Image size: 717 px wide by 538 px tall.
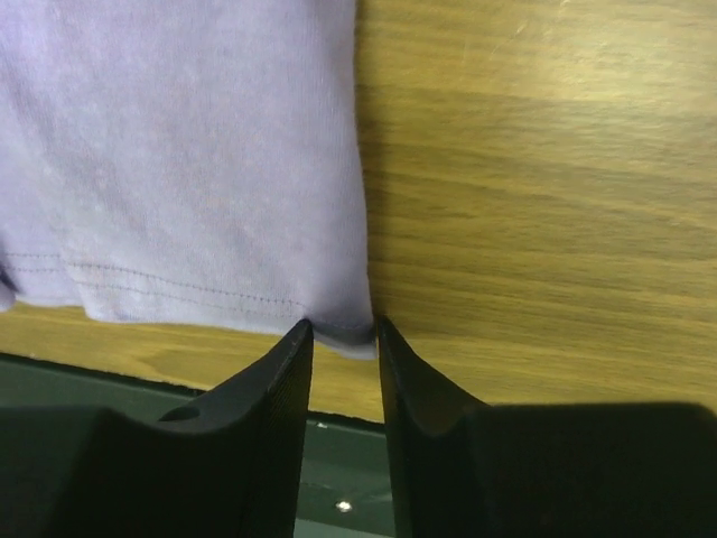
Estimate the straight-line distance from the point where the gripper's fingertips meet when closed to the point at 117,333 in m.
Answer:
0.101

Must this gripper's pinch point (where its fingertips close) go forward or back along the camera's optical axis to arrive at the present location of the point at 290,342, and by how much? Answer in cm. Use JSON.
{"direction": "back", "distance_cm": 2.6}

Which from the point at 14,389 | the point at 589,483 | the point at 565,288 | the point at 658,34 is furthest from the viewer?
the point at 14,389

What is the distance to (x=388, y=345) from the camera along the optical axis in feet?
0.391

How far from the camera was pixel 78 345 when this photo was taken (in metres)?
0.194

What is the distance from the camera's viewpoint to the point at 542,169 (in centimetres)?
10.2

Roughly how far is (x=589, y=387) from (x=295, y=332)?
103mm

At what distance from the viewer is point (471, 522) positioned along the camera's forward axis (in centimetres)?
3.6

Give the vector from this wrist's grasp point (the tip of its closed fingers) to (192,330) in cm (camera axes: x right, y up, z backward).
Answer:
(-6.0, -0.3, -2.1)

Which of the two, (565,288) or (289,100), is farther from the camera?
(565,288)

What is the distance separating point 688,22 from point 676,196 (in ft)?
0.124

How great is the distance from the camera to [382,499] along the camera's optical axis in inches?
9.34

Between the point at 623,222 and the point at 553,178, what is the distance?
22 millimetres

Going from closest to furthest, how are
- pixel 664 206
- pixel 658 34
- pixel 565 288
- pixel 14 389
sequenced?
pixel 658 34, pixel 664 206, pixel 565 288, pixel 14 389

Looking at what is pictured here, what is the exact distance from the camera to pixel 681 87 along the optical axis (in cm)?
8.6

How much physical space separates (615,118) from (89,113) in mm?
124

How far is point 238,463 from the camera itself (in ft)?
0.199

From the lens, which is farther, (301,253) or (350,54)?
(301,253)

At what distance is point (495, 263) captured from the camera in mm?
123

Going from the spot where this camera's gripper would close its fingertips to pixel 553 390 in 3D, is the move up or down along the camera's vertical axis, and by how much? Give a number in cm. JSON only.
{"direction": "down", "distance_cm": 2.3}

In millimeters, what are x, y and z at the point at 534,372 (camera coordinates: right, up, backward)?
(60, -35, -150)

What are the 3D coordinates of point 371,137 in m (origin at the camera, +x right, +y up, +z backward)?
(0.002, 0.032, -0.105)

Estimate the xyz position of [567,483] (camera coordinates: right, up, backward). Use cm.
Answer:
(1.4, -1.5, -3.0)

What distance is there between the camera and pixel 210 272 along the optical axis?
14.0 centimetres

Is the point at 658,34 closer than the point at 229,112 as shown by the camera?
Yes

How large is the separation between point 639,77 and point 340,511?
26.1 centimetres

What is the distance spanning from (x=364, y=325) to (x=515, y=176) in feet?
0.216
